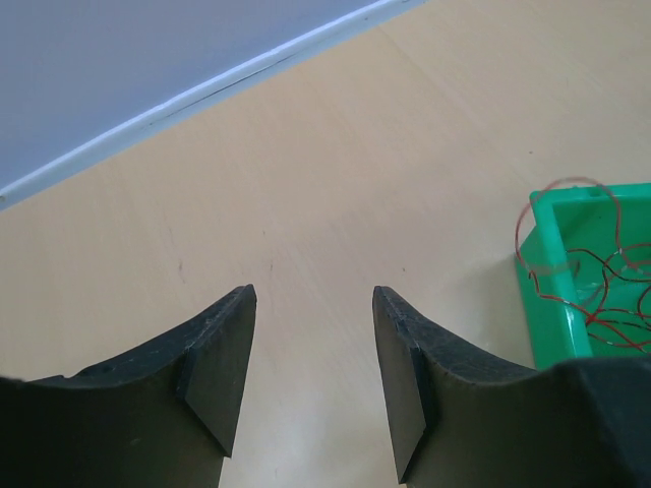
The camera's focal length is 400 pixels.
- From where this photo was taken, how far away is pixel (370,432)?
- 0.265 metres.
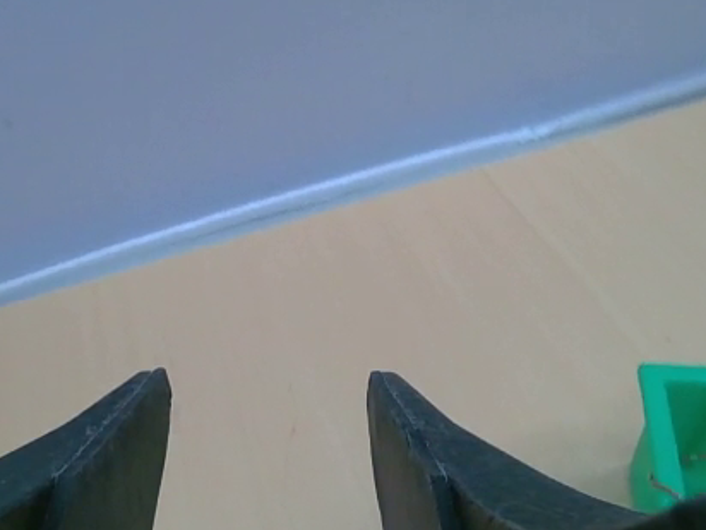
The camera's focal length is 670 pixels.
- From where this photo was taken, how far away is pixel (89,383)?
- 0.447 metres.
